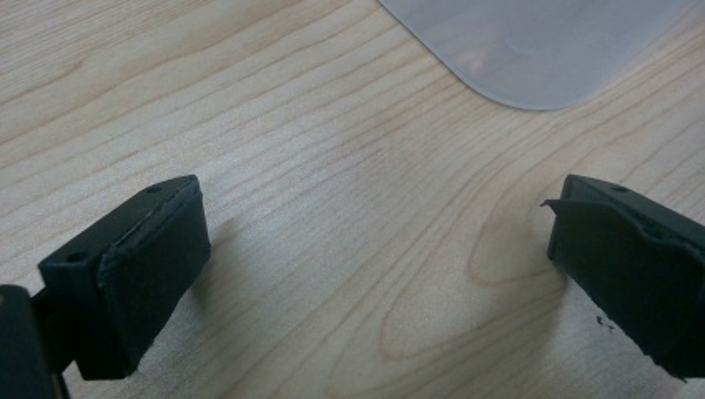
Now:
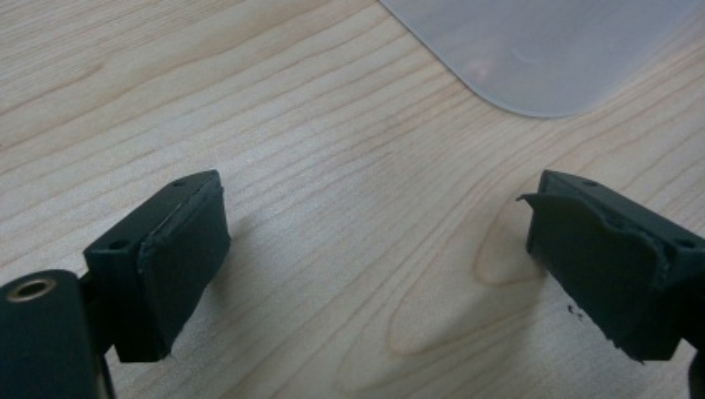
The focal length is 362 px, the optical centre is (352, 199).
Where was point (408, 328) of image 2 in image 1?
[401, 330]
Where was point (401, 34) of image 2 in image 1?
[391, 25]
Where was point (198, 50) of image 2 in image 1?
[182, 46]
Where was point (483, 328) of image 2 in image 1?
[478, 328]
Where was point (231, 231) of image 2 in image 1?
[216, 235]
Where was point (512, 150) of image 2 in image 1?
[507, 144]
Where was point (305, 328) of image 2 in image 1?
[295, 332]
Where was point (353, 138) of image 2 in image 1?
[343, 135]
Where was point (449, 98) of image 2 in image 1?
[441, 92]
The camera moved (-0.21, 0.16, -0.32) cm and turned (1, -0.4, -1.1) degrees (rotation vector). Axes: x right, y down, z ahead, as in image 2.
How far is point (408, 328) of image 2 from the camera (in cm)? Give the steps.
In image 1: (401, 330)
Lens distortion: small
With the camera's turn undone = (401, 330) rotated by (-1, 0.4, 1.1) degrees = (401, 338)
Disparity in y = 338 - 328 = 10 px
Pixels from centre = 338 - 199 = 139 px
Depth = (focal length · move down - pixels from centre · move ahead) / disparity = (362 · 0.16 - 139 · (-0.32)) / 10 = (57.92 - (-44.48)) / 10 = 102.4 / 10 = 10.2 cm
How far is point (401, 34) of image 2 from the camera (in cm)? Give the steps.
In image 1: (391, 25)
Lens distortion: small
With the camera's turn undone = (391, 25) rotated by (-1, 0.4, 1.1) degrees = (396, 33)
Disparity in x = 396 - 401 = -5 px, too small to triangulate
Depth by eye ≈ 13.5 cm
